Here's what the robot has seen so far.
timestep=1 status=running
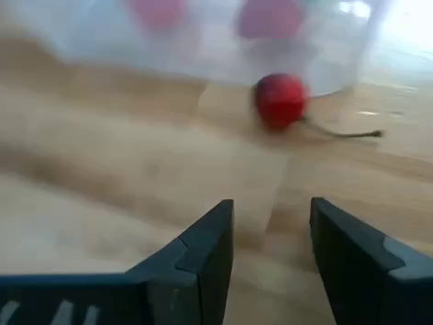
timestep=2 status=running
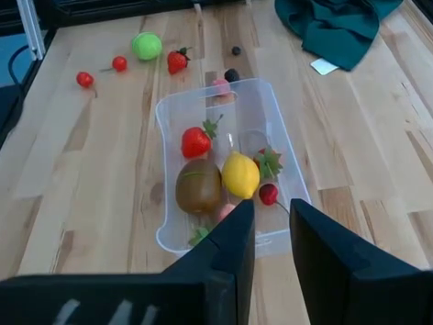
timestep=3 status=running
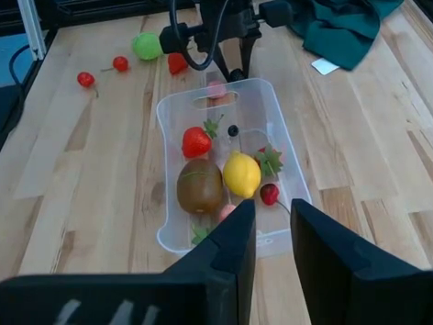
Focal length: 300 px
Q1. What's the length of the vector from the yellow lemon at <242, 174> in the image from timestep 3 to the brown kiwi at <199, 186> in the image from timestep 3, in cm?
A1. around 4.9 centimeters

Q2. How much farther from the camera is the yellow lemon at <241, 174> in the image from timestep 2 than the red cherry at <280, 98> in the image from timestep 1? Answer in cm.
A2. 21.5 centimeters

